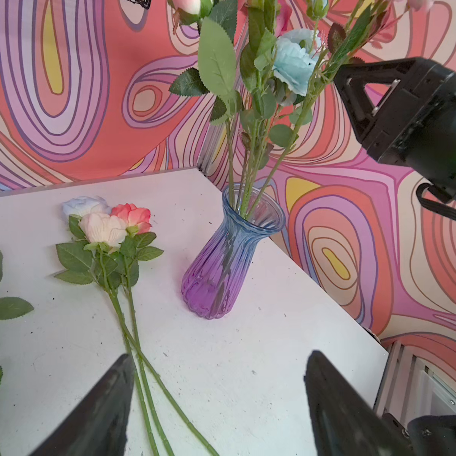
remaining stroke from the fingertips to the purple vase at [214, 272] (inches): 10.7
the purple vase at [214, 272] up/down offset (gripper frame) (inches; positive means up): -6.3
